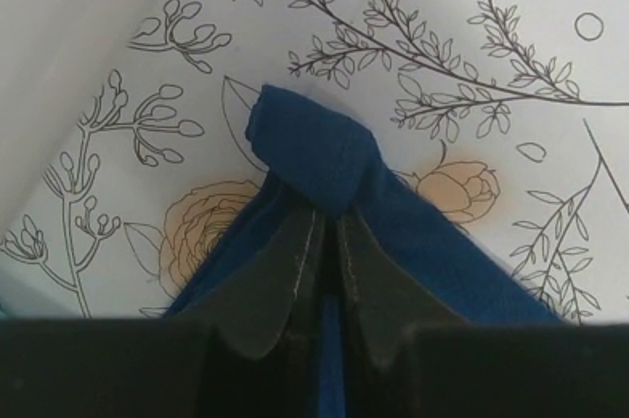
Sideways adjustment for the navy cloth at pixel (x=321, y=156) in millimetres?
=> left by 1 mm
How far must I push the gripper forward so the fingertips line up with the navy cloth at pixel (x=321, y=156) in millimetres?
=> 7 mm
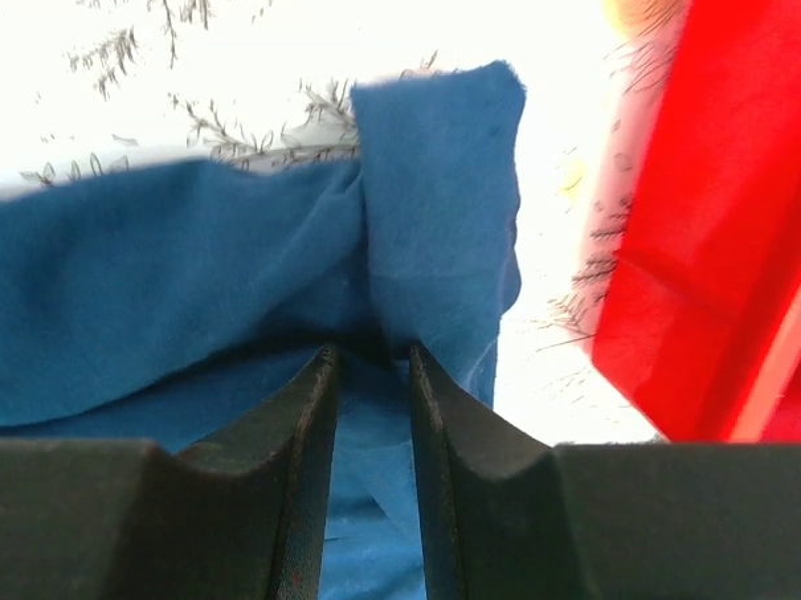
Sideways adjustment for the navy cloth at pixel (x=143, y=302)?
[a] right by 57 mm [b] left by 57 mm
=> b
